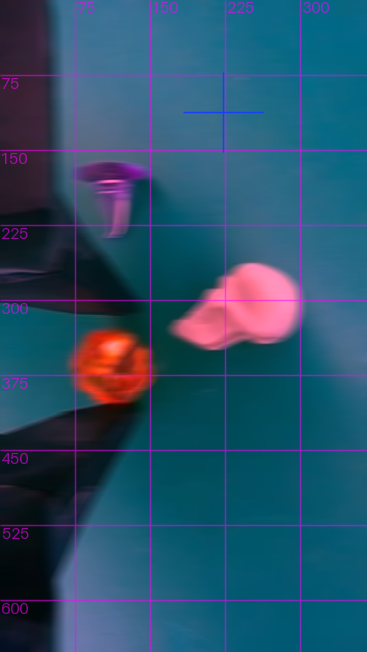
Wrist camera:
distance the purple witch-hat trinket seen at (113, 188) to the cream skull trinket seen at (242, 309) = 57 mm
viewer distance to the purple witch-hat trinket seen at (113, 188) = 104 mm
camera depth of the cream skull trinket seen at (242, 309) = 86 mm
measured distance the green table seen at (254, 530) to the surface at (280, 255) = 79 mm
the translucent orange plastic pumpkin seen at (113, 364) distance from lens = 101 mm
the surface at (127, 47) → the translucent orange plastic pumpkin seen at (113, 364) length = 102 mm
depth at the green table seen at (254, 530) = 94 mm
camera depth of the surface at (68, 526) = 61 mm
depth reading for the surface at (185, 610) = 100 mm
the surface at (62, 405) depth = 115 mm
